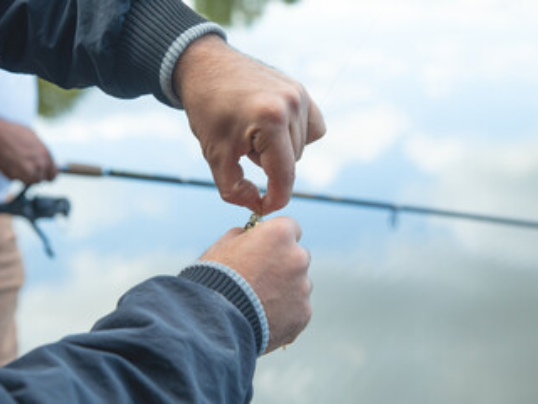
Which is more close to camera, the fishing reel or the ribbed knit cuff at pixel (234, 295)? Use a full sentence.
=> Of the fishing reel and the ribbed knit cuff at pixel (234, 295), the lower depth value goes to the ribbed knit cuff.
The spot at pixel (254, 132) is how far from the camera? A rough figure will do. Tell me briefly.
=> The spot at pixel (254, 132) sits 31 inches from the camera.
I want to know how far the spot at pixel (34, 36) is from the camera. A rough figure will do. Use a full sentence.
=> In camera coordinates, the spot at pixel (34, 36) has a depth of 35 inches.
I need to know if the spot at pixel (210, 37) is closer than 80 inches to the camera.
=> yes
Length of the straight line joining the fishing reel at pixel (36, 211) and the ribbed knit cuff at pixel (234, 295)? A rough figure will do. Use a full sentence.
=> The actual distance between the fishing reel at pixel (36, 211) and the ribbed knit cuff at pixel (234, 295) is close to 40 inches.
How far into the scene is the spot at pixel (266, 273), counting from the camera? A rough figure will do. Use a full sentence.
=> Looking through the camera, the spot at pixel (266, 273) is about 32 inches away.
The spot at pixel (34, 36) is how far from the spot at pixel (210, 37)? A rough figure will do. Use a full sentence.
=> From the spot at pixel (210, 37) to the spot at pixel (34, 36) it is 6 inches.
